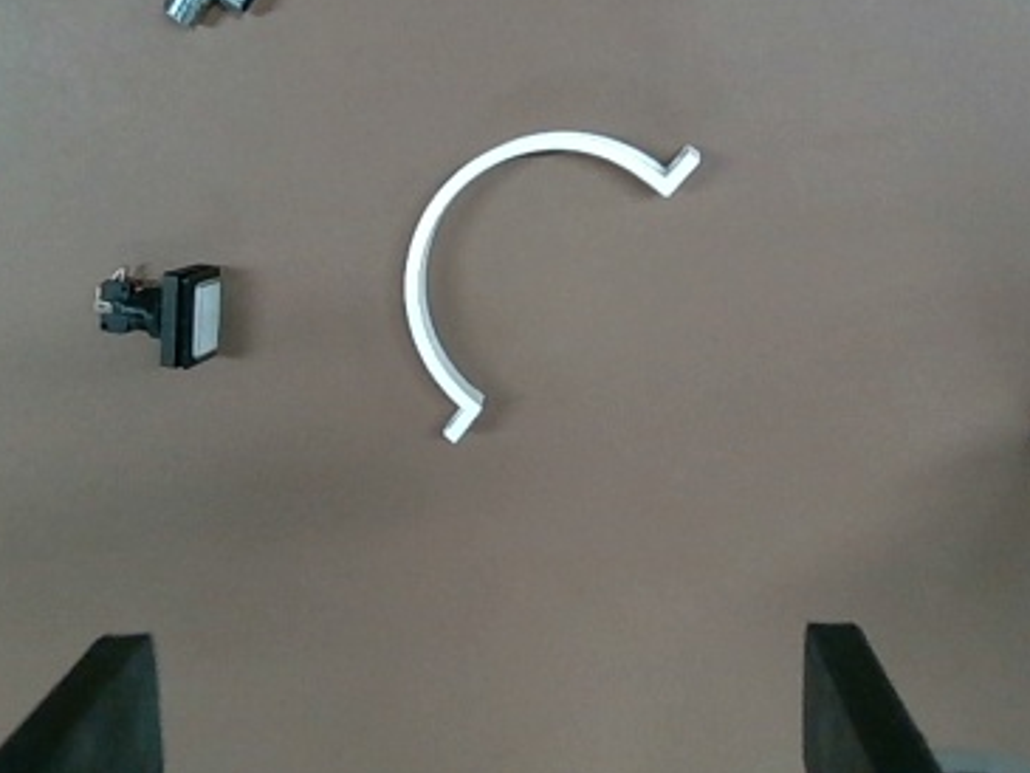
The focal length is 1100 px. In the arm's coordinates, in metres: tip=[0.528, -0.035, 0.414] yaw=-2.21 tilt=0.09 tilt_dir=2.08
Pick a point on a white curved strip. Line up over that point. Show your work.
White curved strip: pixel (551, 142)
Where the gripper would land: (565, 225)
Gap right in the image: about -0.006 m
Gap up in the image: about 0.044 m
Image right, in the arm's axes = (cos(yaw), sin(yaw)) = (cos(-2.21), sin(-2.21)) = (-0.597, -0.803)
Image up, in the arm's axes = (-sin(yaw), cos(yaw)) = (0.803, -0.597)
Move = gap right * image right + gap up * image up = -0.006 * (-0.597, -0.803) + 0.044 * (0.803, -0.597) = (0.039, -0.021) m
Goal = tip + move = (0.528, -0.035) + (0.039, -0.021) = (0.567, -0.056) m
Distance to move = sqrt(0.039^2 + (-0.021)^2) = 0.044 m
Lined up before the move (within 0.02 m)? 0.044 >= 0.02, so no
